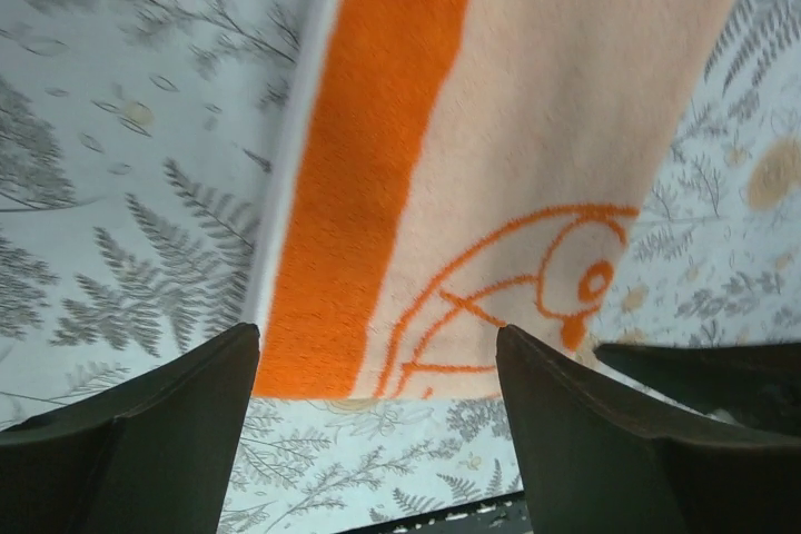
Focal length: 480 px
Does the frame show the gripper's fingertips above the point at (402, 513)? Yes.
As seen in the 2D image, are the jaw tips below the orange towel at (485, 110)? Yes.
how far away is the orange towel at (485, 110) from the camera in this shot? 19.2 centimetres.
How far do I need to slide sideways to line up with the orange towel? Right 4.3 centimetres.
